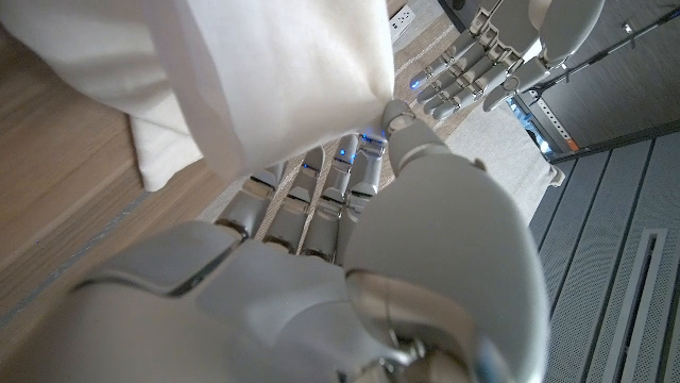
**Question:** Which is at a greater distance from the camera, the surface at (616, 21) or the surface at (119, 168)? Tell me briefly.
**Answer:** That's the surface at (616, 21).

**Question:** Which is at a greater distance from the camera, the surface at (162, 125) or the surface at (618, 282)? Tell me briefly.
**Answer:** That's the surface at (618, 282).

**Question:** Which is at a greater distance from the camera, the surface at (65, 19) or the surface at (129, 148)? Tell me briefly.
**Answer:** That's the surface at (129, 148).

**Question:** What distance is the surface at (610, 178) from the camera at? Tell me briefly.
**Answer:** 59.6in or so.

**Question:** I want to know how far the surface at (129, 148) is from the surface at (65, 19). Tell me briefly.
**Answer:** About 4.9in.

